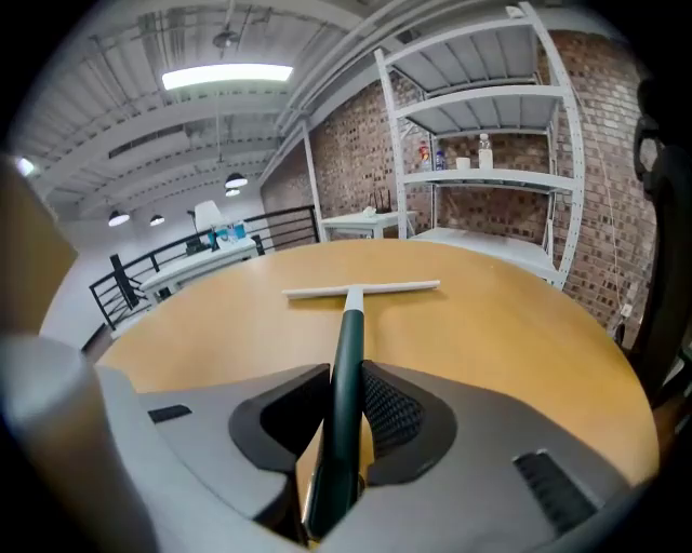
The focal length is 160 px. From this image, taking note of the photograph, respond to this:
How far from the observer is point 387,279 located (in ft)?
0.971

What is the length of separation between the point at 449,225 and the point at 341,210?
177.9 cm

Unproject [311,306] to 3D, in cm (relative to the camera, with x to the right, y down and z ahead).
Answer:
(-5.7, 4.6, 24.9)

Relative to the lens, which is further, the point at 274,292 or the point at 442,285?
the point at 274,292

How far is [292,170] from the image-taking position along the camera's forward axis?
3.405 metres

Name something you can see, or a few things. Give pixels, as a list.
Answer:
- blade (360, 288)
- dark green handle (346, 368)

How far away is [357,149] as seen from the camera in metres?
1.828

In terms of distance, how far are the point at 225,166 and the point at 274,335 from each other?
6.326 metres

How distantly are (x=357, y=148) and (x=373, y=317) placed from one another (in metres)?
2.374

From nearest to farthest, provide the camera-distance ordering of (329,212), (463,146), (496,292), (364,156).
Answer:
(496,292), (463,146), (364,156), (329,212)

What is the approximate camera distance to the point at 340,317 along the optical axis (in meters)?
0.220

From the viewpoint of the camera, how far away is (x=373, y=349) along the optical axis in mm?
163

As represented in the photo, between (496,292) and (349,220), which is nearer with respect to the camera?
(496,292)

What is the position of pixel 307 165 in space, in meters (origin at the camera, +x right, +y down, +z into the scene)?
(-0.822, -2.227, 2.847)

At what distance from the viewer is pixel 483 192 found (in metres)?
1.000

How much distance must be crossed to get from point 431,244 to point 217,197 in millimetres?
6853

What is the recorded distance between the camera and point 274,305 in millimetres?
265

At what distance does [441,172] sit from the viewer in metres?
0.715
